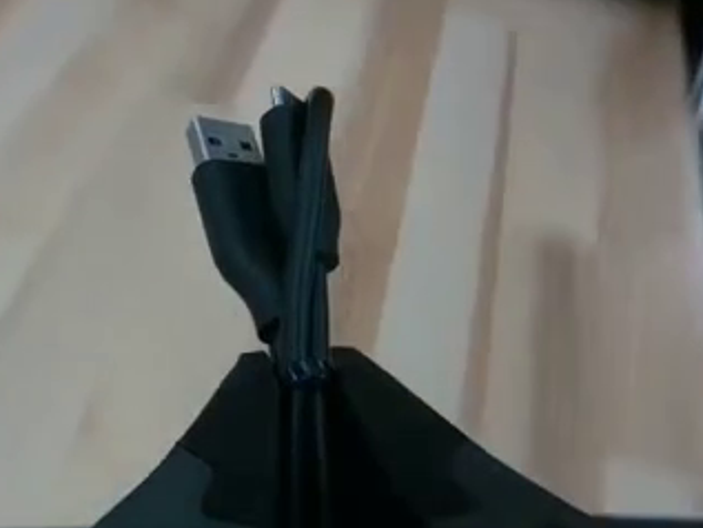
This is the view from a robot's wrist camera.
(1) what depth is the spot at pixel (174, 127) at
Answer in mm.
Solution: Approximately 324 mm.
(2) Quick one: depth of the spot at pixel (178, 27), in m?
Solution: Approximately 0.370 m.
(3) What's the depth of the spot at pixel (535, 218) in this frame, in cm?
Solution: Approximately 34.2 cm.
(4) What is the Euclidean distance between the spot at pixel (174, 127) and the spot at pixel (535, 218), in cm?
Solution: Approximately 16.9 cm.
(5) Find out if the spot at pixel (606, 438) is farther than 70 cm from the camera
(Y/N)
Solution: N.
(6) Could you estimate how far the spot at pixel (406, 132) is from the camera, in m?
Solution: Approximately 0.359 m.
